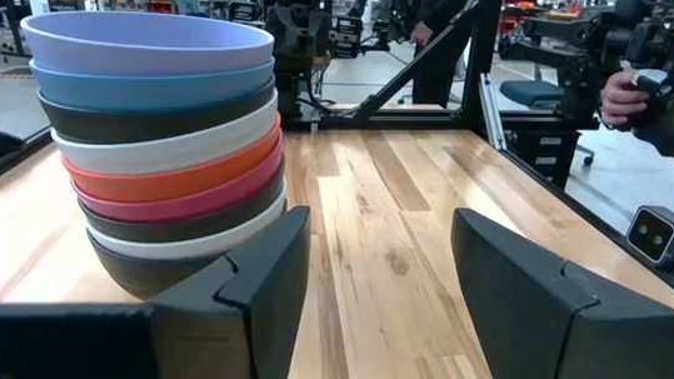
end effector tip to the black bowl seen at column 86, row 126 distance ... 19.0cm
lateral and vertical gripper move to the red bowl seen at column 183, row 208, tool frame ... left 11.4cm; down 5.8cm
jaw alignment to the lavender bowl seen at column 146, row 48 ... left 11.5cm; up 3.8cm
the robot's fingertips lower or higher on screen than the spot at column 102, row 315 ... higher
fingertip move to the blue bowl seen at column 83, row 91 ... left 15.0cm; up 1.6cm; forward 11.0cm
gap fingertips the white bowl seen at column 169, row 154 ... 16.6cm
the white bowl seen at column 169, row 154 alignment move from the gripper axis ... left 11.4cm; down 2.1cm
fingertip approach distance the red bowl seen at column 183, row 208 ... 12.5cm
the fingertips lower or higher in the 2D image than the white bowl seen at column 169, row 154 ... lower
